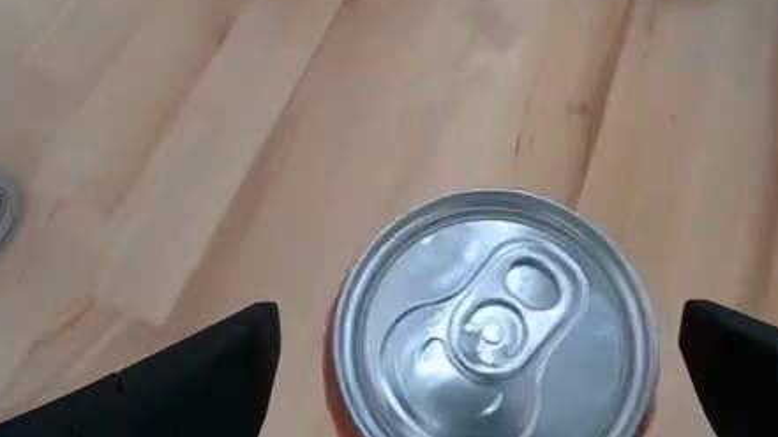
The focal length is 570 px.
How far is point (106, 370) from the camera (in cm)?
21.9
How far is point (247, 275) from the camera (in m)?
0.233
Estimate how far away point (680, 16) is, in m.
0.278
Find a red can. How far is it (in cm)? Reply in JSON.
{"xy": [489, 365], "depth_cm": 9.3}
